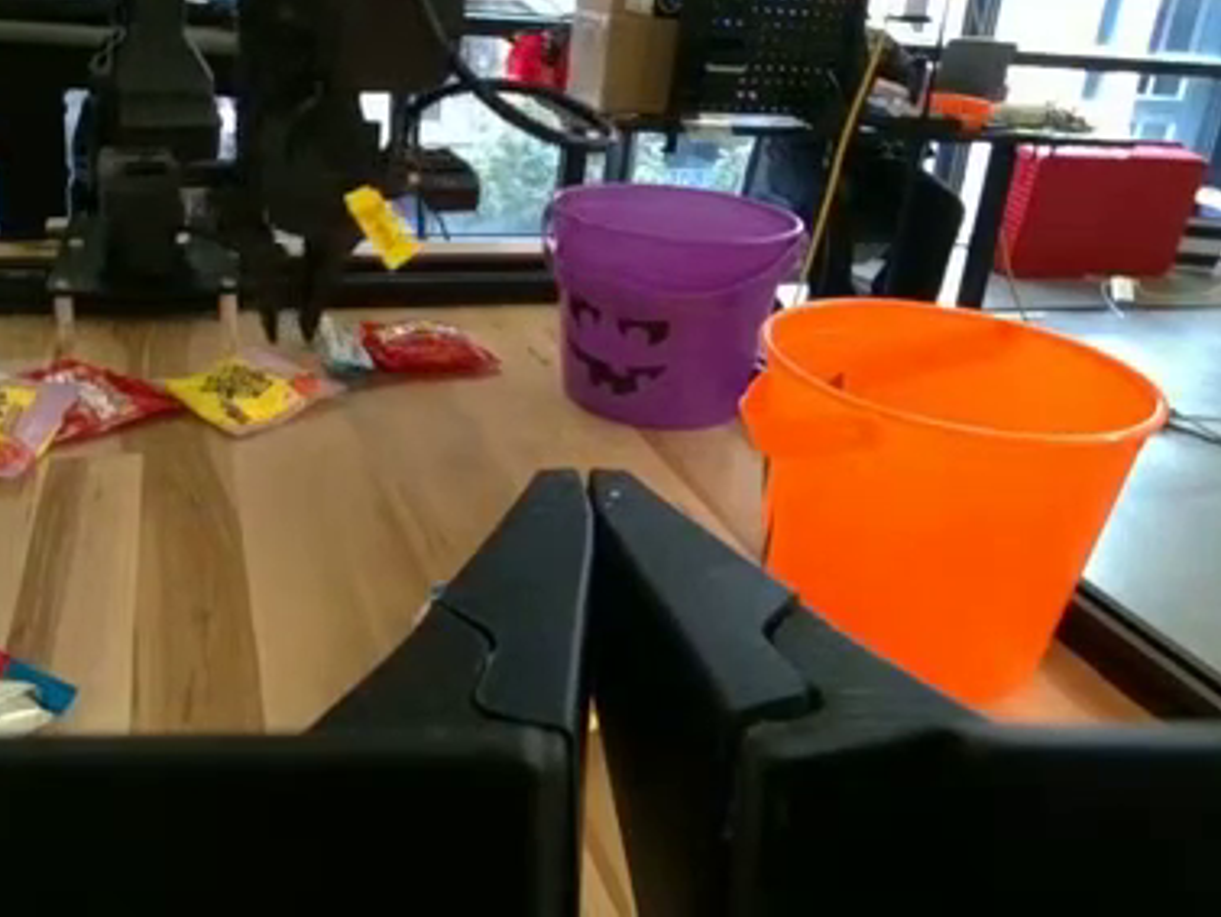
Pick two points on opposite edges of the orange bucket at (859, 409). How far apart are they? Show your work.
Real size ≈ 12.8 cm
Opposite edges: (752, 383), (1086, 554)
Apparent size = √((1086 - 752)² + (554 - 383)²) = 375 px
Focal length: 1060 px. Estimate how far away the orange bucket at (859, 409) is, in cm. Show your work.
Distance = focal length · real size / apparent size = 1060 · 12.8 / 375 = 36.2 cm
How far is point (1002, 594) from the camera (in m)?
0.366
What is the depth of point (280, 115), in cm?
46.6
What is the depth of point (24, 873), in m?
0.036
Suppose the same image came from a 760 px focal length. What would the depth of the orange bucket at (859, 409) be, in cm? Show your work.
Distance = focal length · real size / apparent size = 760 · 12.8 / 375 = 25.9 cm
